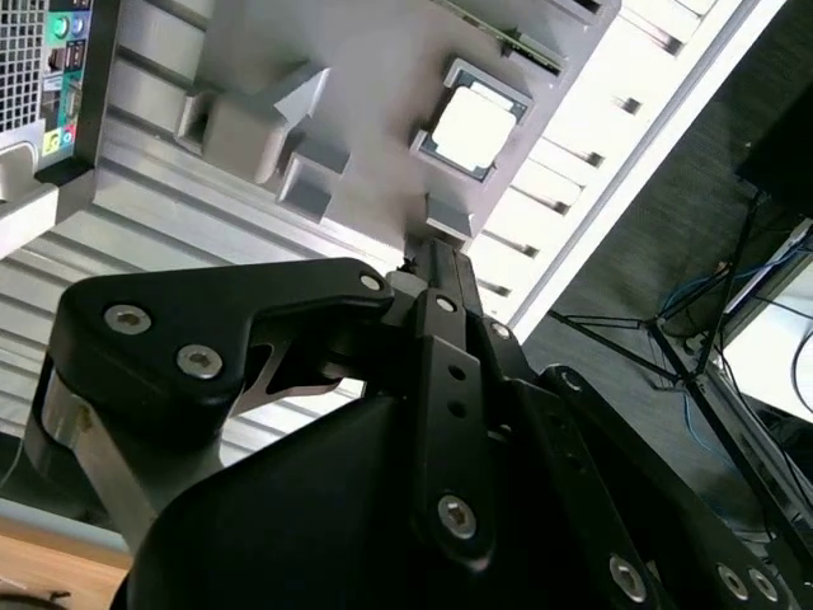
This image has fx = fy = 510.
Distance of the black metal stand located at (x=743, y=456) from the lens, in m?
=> 0.892 metres
